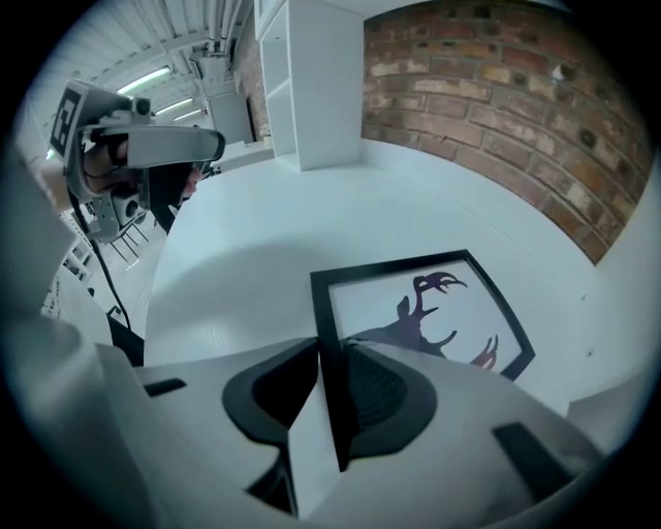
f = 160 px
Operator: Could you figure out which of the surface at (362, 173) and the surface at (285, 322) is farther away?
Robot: The surface at (362, 173)
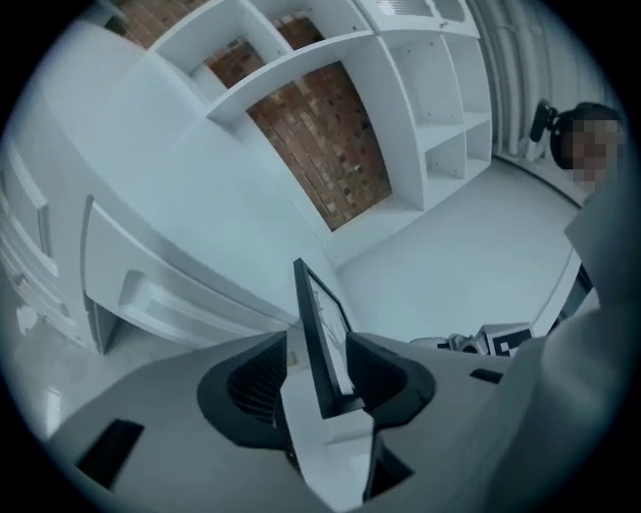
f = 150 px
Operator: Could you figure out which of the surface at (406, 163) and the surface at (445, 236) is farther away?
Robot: The surface at (445, 236)
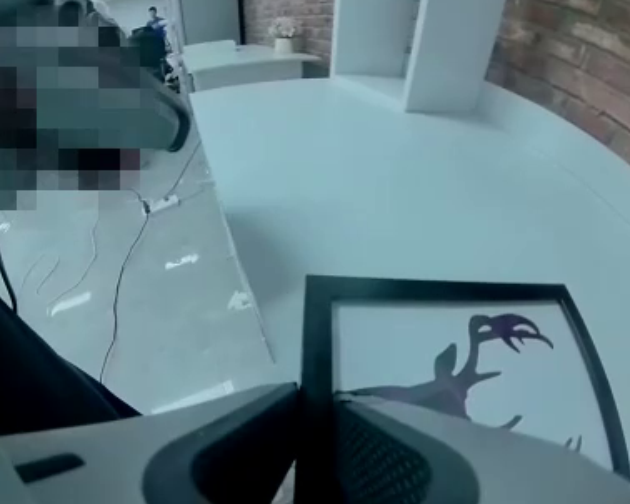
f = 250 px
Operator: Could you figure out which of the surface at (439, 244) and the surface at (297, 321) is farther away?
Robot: The surface at (439, 244)
